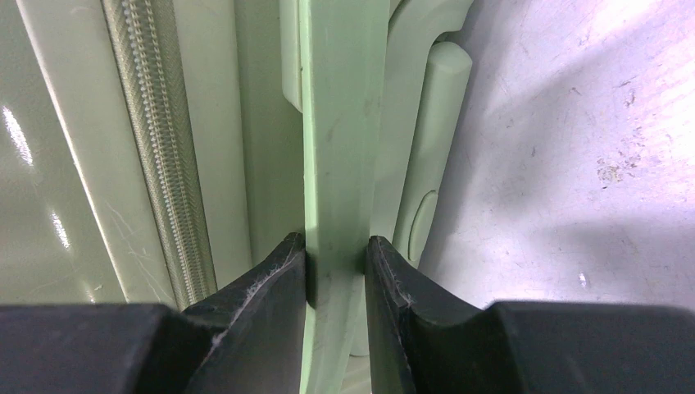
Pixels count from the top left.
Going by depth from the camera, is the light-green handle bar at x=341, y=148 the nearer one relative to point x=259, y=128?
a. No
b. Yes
b
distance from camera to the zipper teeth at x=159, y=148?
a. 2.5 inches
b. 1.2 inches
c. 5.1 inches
c
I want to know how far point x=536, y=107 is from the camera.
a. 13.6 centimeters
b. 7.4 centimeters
a
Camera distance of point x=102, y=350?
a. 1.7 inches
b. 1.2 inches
b
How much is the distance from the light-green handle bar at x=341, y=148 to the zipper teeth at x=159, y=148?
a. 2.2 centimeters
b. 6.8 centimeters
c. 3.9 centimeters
b
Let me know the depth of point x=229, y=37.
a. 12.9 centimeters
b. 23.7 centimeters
a
